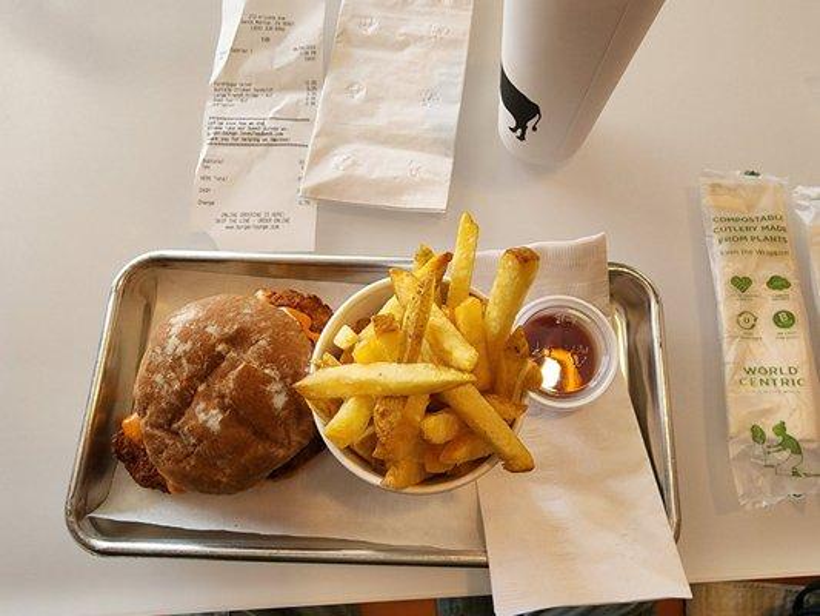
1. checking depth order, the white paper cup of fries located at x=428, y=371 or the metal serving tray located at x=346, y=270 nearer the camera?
The white paper cup of fries is closer to the camera.
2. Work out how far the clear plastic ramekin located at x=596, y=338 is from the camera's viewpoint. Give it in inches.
Somewhere near 19.6 in.
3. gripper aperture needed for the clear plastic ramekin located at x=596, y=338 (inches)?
About 2.4 in across.
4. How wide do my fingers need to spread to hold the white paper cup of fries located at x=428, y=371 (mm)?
Probably around 116 mm.
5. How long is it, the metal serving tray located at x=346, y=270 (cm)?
Approximately 34.6 cm.
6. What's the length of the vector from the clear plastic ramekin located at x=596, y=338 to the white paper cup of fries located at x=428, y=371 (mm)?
Roughly 145 mm in a straight line.
